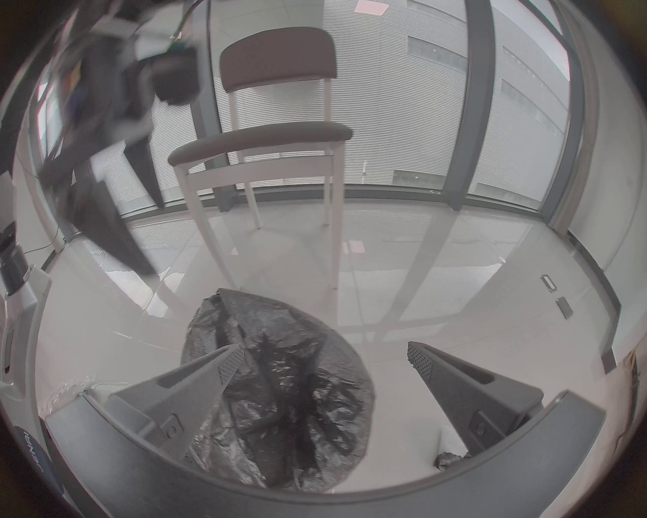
Which of the spot at (x=451, y=215) or the spot at (x=315, y=358) is the shorter distance from the camera?
spot at (x=315, y=358)
what is distance of the spot at (x=338, y=248) to the camera
(Unit: cm) No need to be exact.
45
Let me check the distance from the spot at (x=315, y=358) to the spot at (x=338, y=248). (Unit: cm) No need to be exact.
30
Tell me how far into the scene the spot at (x=456, y=152) sits, measured from the camera. (Unit: cm) No need to be exact.
84
